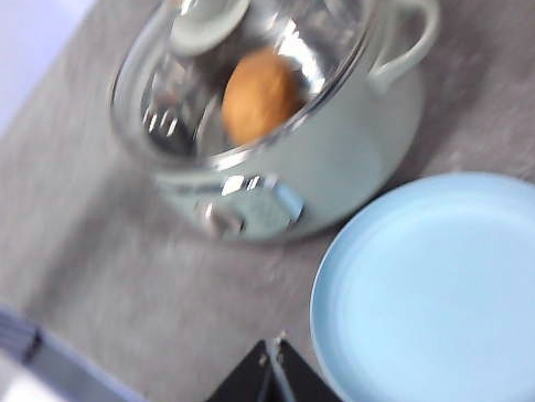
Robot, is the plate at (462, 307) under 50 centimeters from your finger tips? Yes
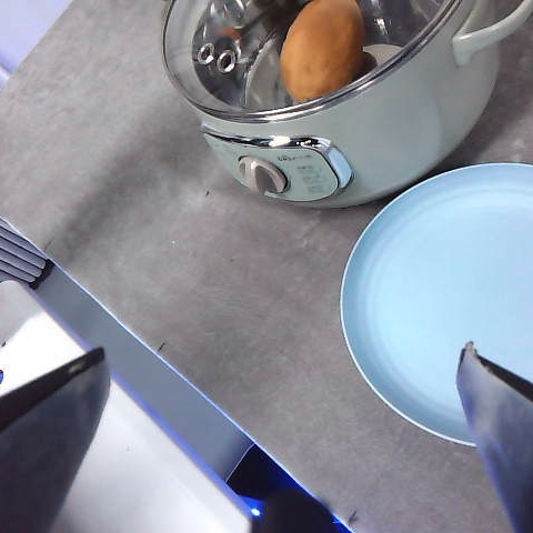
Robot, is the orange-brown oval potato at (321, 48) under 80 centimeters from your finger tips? Yes
